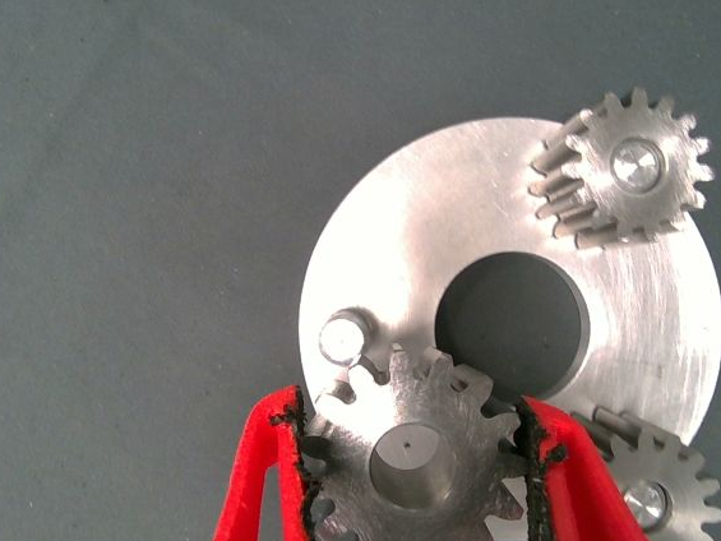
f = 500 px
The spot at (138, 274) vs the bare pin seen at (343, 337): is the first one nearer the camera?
no
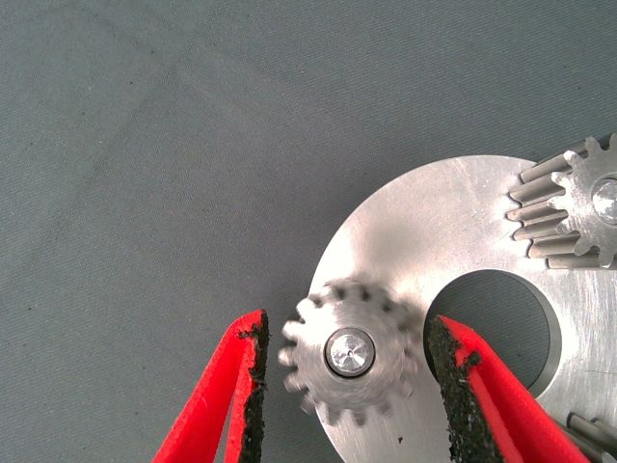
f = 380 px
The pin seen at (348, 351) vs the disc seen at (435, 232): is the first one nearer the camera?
yes
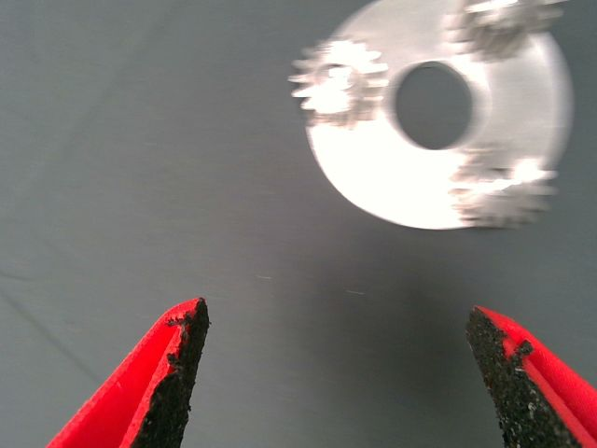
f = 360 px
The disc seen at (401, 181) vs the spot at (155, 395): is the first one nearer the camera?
no
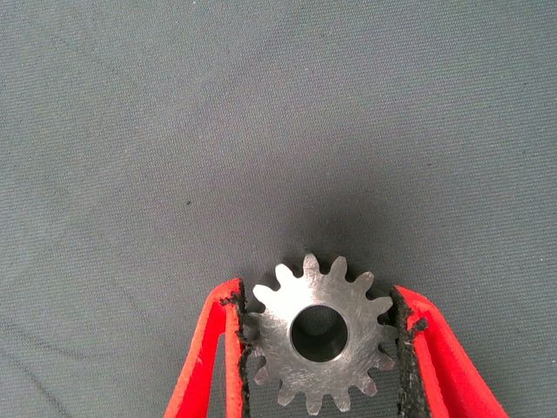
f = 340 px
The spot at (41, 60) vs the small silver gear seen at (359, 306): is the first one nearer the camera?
no
